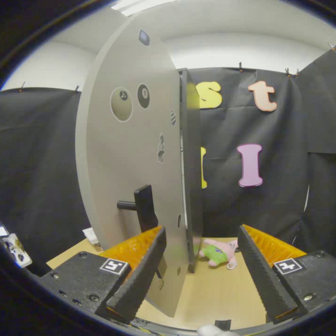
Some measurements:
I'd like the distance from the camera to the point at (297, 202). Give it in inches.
29.2 inches.
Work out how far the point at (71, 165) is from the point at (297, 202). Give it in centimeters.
182.6 centimeters.
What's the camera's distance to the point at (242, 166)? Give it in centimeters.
90.3 centimeters.
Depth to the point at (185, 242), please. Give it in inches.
19.0 inches.
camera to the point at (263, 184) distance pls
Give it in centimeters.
86.2 centimeters.
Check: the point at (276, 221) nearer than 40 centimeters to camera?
No.
